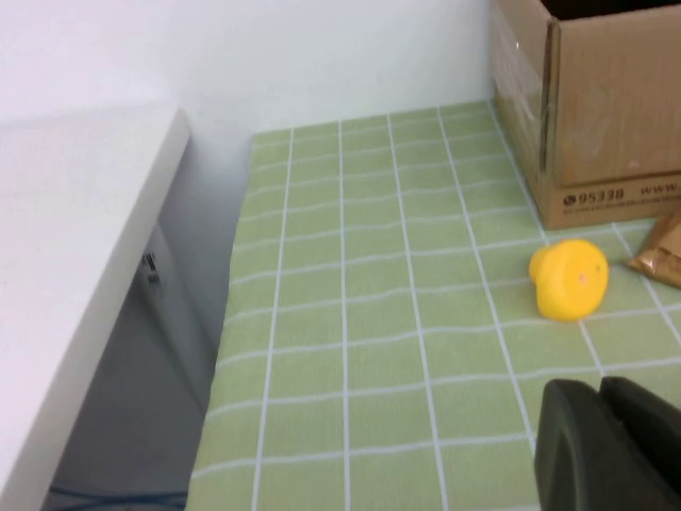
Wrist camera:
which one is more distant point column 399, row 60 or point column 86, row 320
point column 399, row 60
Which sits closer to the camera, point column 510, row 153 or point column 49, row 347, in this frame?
point column 49, row 347
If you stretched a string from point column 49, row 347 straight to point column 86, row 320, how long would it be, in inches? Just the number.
1.2
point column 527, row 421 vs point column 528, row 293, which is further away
point column 528, row 293
